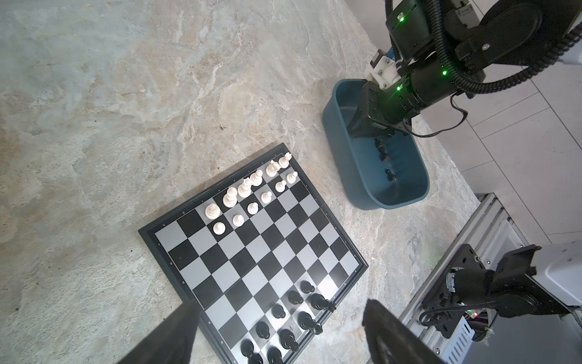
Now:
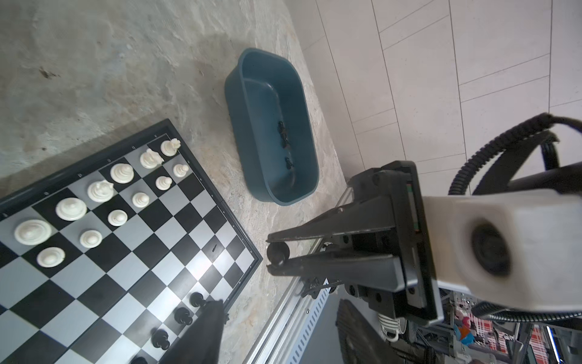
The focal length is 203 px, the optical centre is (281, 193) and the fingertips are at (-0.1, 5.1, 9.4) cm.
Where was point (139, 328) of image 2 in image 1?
[264, 297]
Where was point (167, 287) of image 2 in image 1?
[283, 269]
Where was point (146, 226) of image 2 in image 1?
[269, 217]
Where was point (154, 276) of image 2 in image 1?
[274, 257]
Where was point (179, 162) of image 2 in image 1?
[290, 172]
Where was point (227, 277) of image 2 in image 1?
[332, 275]
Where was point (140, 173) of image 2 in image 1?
[266, 179]
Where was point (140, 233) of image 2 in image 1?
[265, 221]
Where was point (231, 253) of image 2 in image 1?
[334, 252]
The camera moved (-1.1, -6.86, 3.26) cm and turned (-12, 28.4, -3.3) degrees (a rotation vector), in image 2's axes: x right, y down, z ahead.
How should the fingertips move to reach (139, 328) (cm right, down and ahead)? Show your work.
Same point in image 1: (264, 297)
Lens distortion: small
Corrected for the turn = (264, 297) rotated by (12, -28.4, 3.3) degrees = (149, 257)
Disparity in y = 257 − 328 = -71 px
Pixels from centre = 257 − 193 = 64 px
Depth = (focal length × move down − pixels from centre × move ahead) ÷ disparity = (203 × (-6.86) − 64 × 3.26) ÷ (-71) = (-1392.58 − 208.64) ÷ (-71) = -1601.22 ÷ (-71) = 22.6 cm
Right of the camera ≈ -15.7 cm
Down from the camera ≈ 14.0 cm
Offset = (right, down, depth) − fingertips = (-15.7, 14.0, 22.6) − (-0.1, 5.1, 9.4) = (-15.6, 8.9, 13.2) cm
Would the fingertips close on that exact spot? no
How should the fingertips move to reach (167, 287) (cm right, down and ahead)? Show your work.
Same point in image 1: (283, 269)
Lens distortion: small
Corrected for the turn = (283, 269) rotated by (12, -28.4, 3.3) degrees = (173, 226)
Disparity in y = 226 − 287 = -61 px
Pixels from centre = 226 − 193 = 33 px
Depth = (focal length × move down − pixels from centre × move ahead) ÷ disparity = (203 × (-6.86) − 33 × 3.26) ÷ (-61) = (-1392.58 − 107.58) ÷ (-61) = -1500.16 ÷ (-61) = 24.6 cm
Right of the camera ≈ -13.7 cm
Down from the camera ≈ 10.6 cm
Offset = (right, down, depth) − fingertips = (-13.7, 10.6, 24.6) − (-0.1, 5.1, 9.4) = (-13.6, 5.5, 15.2) cm
Would the fingertips close on that exact spot? no
